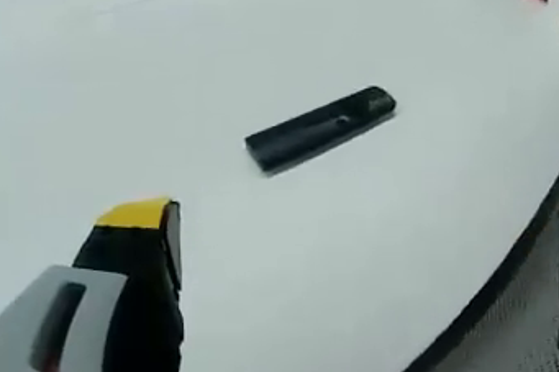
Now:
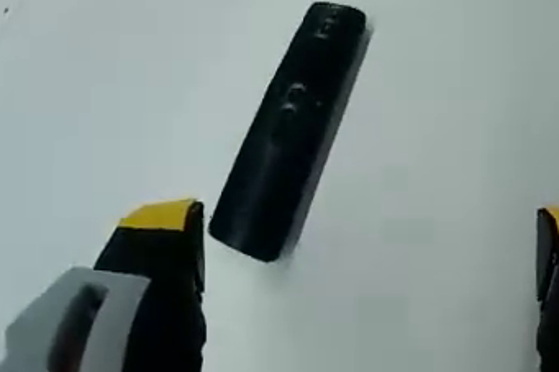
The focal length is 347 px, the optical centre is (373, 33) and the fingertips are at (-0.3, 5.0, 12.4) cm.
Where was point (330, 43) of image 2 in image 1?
[370, 107]
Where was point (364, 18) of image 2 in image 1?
[394, 106]
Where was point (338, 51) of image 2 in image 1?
[369, 113]
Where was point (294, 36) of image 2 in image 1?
[355, 93]
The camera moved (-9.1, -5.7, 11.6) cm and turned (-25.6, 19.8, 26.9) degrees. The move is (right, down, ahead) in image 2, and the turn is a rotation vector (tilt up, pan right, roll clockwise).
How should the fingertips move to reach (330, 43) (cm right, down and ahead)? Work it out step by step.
Match in image 1: (370, 107)
Lens distortion: small
With the camera's turn undone = (370, 107) rotated by (25.6, -19.8, -26.9) degrees = (246, -24)
Parallax in x = 246 − 330 = -84 px
Pixels from centre = 246 − 373 = -127 px
Depth = (focal length × move right − pixels from centre × move ahead) ÷ parallax = (347 × (-9.1) − (-127) × 11.6) ÷ (-84) = (-3157.7 − (-1473.2)) ÷ (-84) = -1684.5 ÷ (-84) = 20.1 cm
Right of the camera = (x − centre x) × depth ÷ focal length = (330 − 373) × 20.1 ÷ 347 = -2.5 cm
Down from the camera = (y − centre y) × depth ÷ focal length = (43 − 33) × 20.1 ÷ 347 = 0.6 cm
From the fingertips = (right, down, depth) − fingertips = (-2.5, 0.6, 20.1) − (-0.3, 5.0, 12.4) = (-2.2, -4.4, 7.7) cm
Between the fingers? no
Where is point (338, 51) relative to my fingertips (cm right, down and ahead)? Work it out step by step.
Match in image 1: (369, 113)
Lens distortion: small
With the camera's turn undone = (369, 113) rotated by (25.6, -19.8, -26.9) degrees = (248, -18)
Parallax in x = 248 − 338 = -90 px
Pixels from centre = 248 − 373 = -125 px
Depth = (focal length × move right − pixels from centre × move ahead) ÷ parallax = (347 × (-9.1) − (-125) × 11.6) ÷ (-90) = (-3157.7 − (-1450)) ÷ (-90) = -1707.7 ÷ (-90) = 19.0 cm
Right of the camera = (x − centre x) × depth ÷ focal length = (338 − 373) × 19.0 ÷ 347 = -1.9 cm
Down from the camera = (y − centre y) × depth ÷ focal length = (51 − 33) × 19.0 ÷ 347 = 1.0 cm
From the fingertips = (right, down, depth) − fingertips = (-1.9, 1.0, 19.0) − (-0.3, 5.0, 12.4) = (-1.6, -4.0, 6.6) cm
Between the fingers? no
